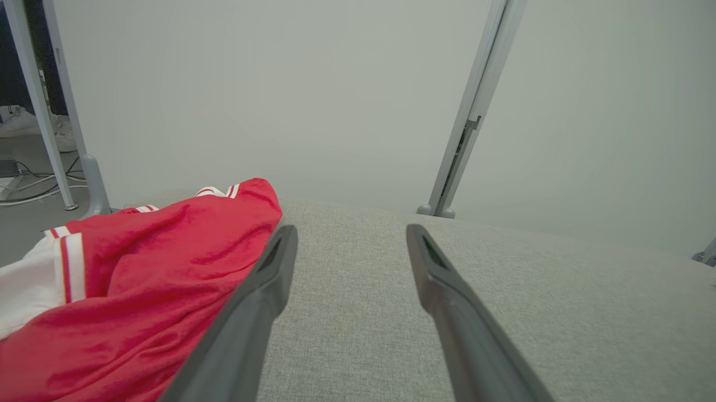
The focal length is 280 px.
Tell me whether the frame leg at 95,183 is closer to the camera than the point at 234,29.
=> No
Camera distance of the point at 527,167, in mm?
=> About 745 mm.
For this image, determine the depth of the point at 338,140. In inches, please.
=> Looks like 28 in.
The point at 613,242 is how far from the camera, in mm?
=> I'd estimate 852 mm.
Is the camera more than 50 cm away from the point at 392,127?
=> Yes
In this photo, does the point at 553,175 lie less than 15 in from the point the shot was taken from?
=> No
